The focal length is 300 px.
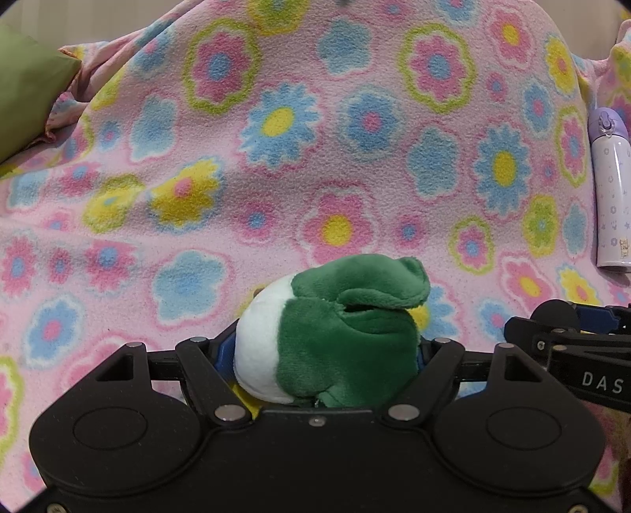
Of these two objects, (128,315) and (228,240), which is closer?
(128,315)

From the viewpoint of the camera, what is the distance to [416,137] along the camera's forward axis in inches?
7.95

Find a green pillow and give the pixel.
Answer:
(28, 87)

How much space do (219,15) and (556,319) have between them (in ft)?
1.05

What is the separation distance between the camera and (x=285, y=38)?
0.19 m

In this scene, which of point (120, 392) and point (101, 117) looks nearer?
point (120, 392)

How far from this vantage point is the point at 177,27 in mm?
169

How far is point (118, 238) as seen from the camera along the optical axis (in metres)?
0.18

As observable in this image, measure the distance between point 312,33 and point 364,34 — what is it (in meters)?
0.04

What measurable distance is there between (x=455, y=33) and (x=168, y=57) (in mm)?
244

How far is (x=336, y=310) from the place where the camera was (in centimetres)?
10.0

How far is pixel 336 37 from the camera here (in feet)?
0.61

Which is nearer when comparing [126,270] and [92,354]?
[92,354]

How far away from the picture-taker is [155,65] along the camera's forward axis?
0.18 metres

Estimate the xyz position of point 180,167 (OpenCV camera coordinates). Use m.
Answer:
(-0.107, -0.070, 0.204)

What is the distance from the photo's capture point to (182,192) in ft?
0.62

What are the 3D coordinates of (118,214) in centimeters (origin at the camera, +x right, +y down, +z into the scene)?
(-15.0, -3.2, 18.2)

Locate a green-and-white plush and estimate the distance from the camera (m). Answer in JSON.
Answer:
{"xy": [331, 336], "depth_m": 0.094}

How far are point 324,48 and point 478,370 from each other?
23.4 centimetres
